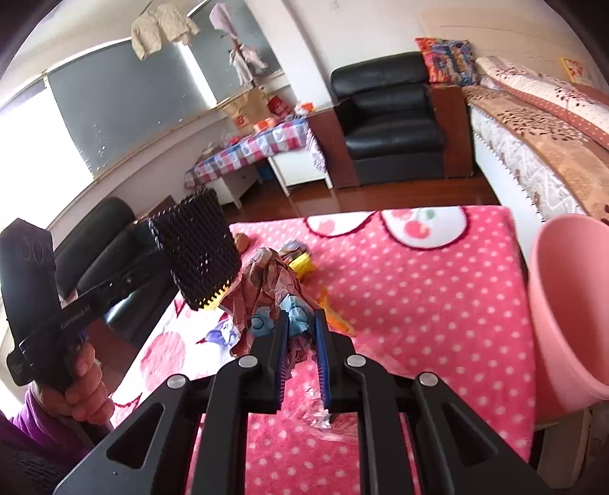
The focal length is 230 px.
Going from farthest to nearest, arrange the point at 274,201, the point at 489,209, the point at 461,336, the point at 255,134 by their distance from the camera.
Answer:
the point at 274,201 → the point at 255,134 → the point at 489,209 → the point at 461,336

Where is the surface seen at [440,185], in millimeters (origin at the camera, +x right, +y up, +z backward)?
(768, 409, -1105)

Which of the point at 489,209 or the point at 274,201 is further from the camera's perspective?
the point at 274,201

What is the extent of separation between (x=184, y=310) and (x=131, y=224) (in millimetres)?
1185

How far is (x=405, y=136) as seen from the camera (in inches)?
40.82

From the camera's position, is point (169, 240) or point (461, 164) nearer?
point (169, 240)

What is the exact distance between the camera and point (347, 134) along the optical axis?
120.2cm

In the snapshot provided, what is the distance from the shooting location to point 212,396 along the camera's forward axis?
0.06 meters

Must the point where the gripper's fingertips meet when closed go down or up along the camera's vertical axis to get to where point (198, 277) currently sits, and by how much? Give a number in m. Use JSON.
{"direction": "up", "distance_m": 0.020}

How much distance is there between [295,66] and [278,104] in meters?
0.41

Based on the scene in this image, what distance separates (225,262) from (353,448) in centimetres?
19.8

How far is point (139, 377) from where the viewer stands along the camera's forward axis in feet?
0.87

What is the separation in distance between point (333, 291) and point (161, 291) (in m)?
1.05

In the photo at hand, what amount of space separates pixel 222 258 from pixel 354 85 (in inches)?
67.94

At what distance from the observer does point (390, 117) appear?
1189mm

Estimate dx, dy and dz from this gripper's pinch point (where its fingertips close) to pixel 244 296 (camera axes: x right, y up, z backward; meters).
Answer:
(-0.036, 0.013, -0.010)

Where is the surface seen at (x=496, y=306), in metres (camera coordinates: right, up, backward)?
(0.178, -0.044, -0.158)

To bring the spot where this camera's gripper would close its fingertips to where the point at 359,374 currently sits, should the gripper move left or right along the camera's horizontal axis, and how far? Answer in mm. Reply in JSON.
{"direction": "right", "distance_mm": 18}

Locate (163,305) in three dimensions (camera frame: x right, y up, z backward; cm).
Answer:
(-69.4, -23.5, -100.5)

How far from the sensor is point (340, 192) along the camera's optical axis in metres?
1.46

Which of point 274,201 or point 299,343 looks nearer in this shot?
point 299,343

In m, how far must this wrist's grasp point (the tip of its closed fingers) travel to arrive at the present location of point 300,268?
0.15

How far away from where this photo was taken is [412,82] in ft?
3.65

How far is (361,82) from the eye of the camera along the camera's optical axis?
4.224 feet

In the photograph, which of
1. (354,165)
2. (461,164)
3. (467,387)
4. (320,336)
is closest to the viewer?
(320,336)

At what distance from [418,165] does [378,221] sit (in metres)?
1.09

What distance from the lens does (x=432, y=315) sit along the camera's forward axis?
192 mm
